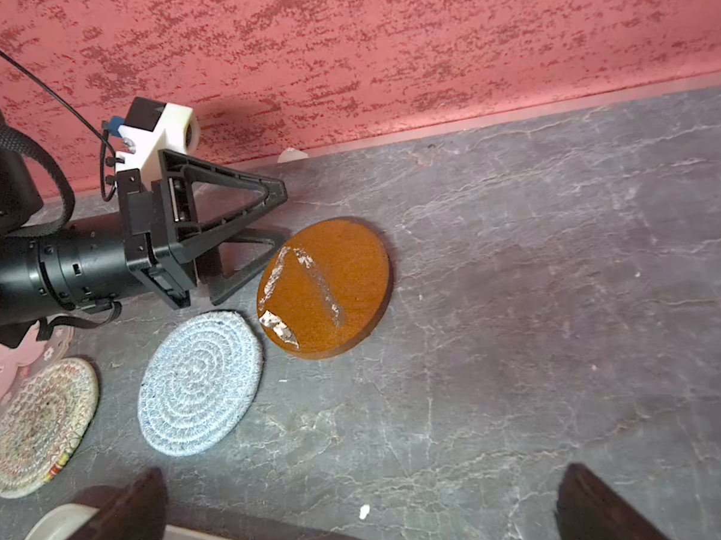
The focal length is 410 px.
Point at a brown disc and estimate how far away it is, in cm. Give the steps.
Location: (325, 283)
Edges: (277, 344), (375, 233)
Size in pixels = √((375 − 277)² + (344 − 233)²) = 148 px
True size ≈ 10.7 cm
Depth = focal length × true size ÷ size in pixels = 410 × 10.7 ÷ 148 = 29.6 cm
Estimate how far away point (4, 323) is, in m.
0.256
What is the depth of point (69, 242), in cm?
24.5
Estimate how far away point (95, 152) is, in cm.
50.4
